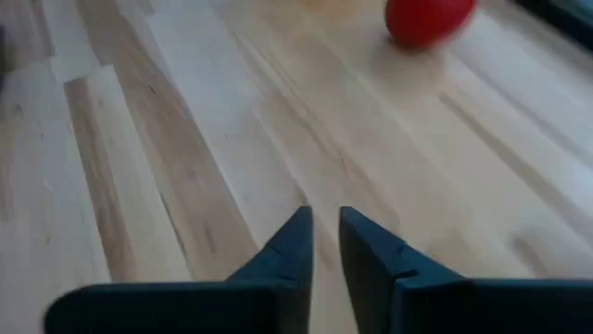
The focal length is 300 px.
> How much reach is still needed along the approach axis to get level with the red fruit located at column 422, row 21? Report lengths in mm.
160mm.
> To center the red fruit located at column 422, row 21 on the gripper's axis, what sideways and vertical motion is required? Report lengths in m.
Right by 0.082m; up by 0.080m.
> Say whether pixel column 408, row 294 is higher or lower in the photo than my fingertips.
Lower.
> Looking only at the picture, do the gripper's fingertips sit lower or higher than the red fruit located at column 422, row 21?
Lower.
